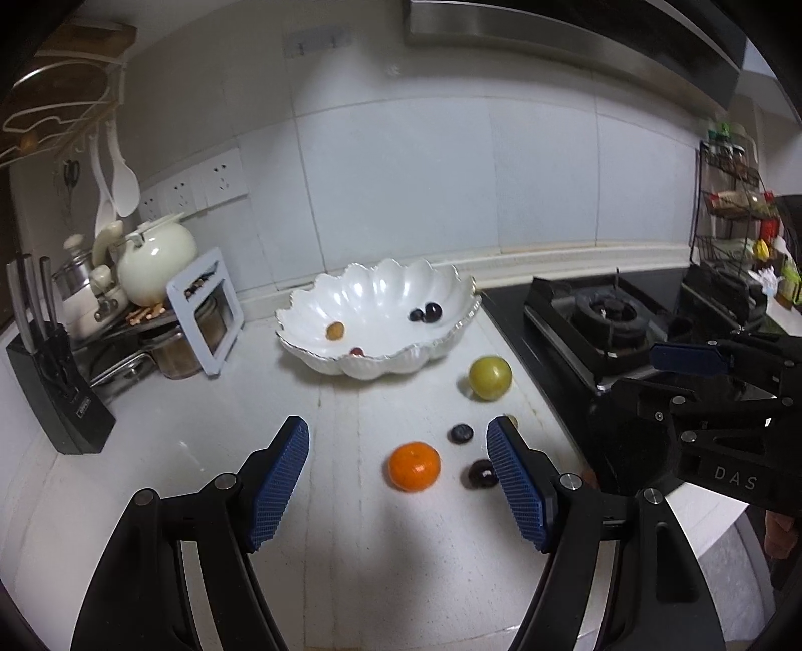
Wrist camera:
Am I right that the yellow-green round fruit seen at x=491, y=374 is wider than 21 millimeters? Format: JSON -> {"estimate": true}
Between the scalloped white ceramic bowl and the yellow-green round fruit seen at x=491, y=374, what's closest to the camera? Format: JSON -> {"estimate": "yellow-green round fruit"}
